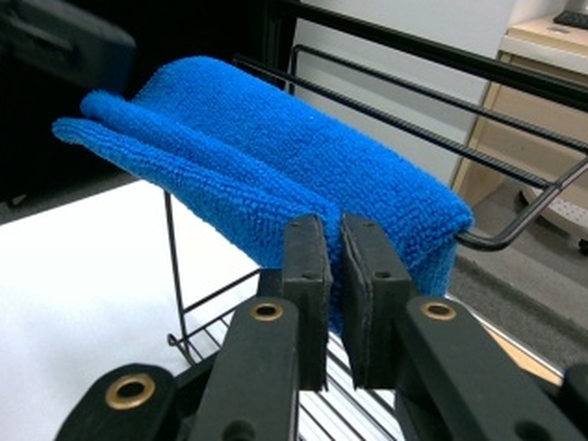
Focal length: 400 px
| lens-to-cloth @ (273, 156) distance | 0.129 metres |
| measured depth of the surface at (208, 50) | 1.527 metres |
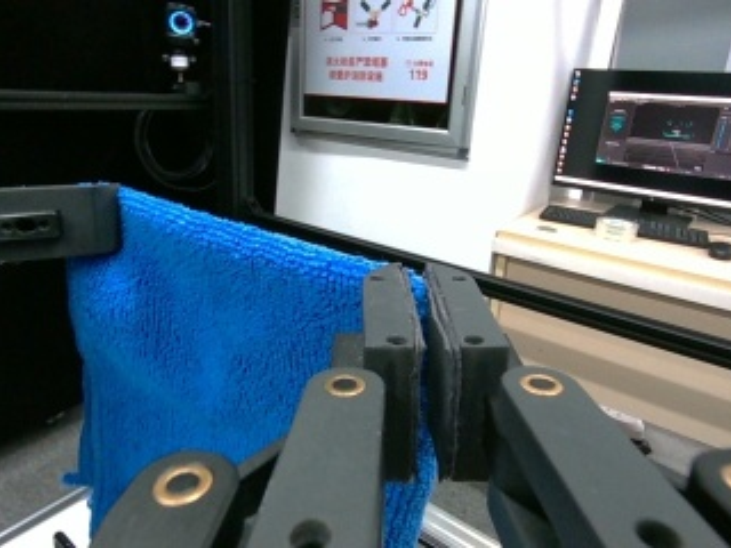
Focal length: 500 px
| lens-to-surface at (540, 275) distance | 1.287 metres |
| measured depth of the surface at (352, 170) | 1.542 metres |
